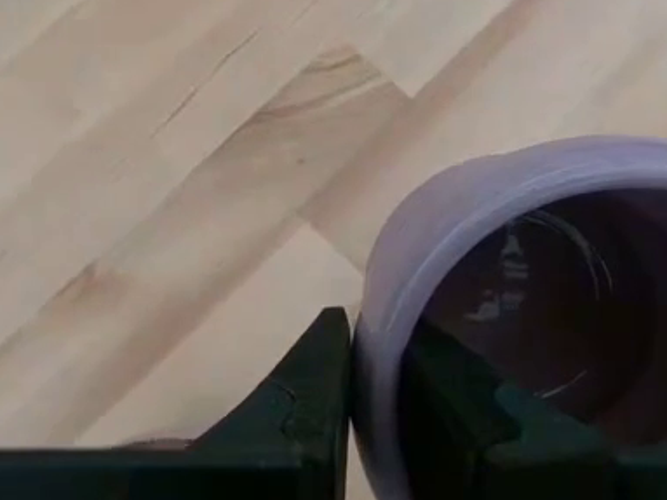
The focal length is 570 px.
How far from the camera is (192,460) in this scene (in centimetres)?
3.4

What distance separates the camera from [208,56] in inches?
10.21

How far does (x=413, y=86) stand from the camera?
270 mm

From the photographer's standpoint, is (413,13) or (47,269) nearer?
(47,269)

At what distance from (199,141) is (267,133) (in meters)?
0.031

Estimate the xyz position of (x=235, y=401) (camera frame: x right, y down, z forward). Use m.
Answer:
(-0.040, 0.061, 0.229)

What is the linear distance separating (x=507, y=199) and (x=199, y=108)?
19.9 centimetres

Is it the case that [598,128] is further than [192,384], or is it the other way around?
[598,128]

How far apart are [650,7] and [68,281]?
31.9 centimetres

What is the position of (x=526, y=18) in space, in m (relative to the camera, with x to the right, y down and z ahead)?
(0.099, -0.119, 0.287)

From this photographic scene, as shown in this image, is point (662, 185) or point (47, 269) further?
point (47, 269)

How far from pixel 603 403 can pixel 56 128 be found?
0.232m

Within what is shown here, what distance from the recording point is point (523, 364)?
0.449 ft

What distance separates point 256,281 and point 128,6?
144 millimetres

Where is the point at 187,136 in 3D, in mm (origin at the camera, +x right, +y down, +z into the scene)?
(-66, -51, 250)

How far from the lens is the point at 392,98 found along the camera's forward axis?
26.7 cm

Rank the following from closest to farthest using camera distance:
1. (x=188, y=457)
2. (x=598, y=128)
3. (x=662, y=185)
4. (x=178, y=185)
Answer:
(x=188, y=457)
(x=662, y=185)
(x=178, y=185)
(x=598, y=128)

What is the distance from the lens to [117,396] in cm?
22.3

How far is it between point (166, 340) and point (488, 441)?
0.625 ft

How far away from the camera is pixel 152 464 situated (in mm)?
34

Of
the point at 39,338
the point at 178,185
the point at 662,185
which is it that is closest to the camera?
the point at 662,185

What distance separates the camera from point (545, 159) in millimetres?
88

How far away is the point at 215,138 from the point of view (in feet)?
0.825
